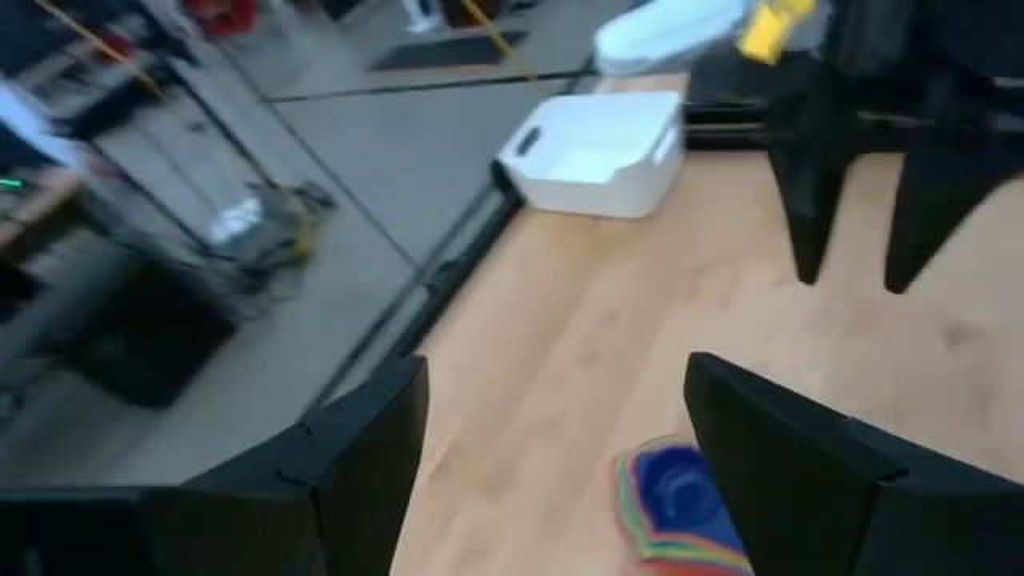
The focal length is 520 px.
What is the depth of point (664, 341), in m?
0.472
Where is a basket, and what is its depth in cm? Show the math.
Pixel: (600, 152)
Endpoints: (496, 160), (682, 153)
Size in pixels = sqrt((682 - 496)**2 + (160 - 153)**2) = 186 px
Real size ~ 22.2 cm
Depth = focal length * real size / size in pixels = 520 * 22.2 / 186 = 62.1 cm
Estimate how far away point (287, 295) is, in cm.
241.9
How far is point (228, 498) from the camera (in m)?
0.044
